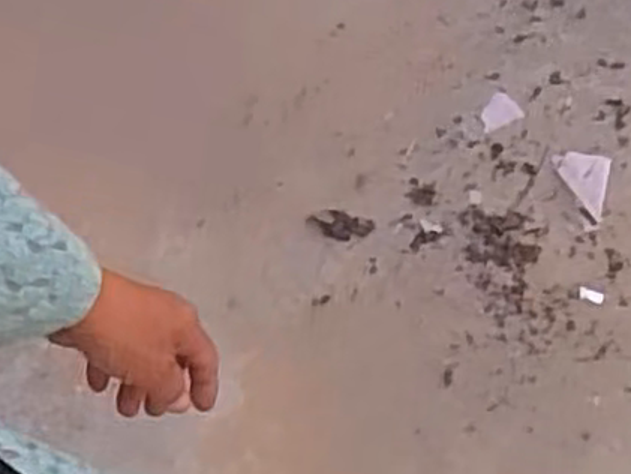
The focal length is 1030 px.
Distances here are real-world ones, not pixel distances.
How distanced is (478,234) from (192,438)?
1.407ft

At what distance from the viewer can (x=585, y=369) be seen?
3.935 ft

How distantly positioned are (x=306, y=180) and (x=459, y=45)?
28.6 cm

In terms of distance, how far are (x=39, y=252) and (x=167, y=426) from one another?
74.0 centimetres

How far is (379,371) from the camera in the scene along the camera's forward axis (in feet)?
4.07

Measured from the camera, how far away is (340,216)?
1324mm

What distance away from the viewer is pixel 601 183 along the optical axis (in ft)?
4.23

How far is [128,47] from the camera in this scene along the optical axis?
1.46m

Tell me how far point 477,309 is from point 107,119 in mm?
540

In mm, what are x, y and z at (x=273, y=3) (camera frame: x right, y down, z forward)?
(-53, -321, 1486)

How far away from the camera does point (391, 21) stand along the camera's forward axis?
144.6 cm

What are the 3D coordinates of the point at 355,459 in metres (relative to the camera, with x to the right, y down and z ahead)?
(0.048, 0.259, 1.190)

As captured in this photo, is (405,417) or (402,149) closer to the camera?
(405,417)

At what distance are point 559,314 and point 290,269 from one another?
0.34 m

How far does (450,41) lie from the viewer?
142.0 centimetres

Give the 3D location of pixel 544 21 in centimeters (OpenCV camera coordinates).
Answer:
(31.6, -29.5, 141.5)

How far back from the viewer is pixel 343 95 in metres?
1.40

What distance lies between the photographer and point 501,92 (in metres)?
1.38

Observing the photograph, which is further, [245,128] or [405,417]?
[245,128]

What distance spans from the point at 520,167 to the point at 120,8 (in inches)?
23.51
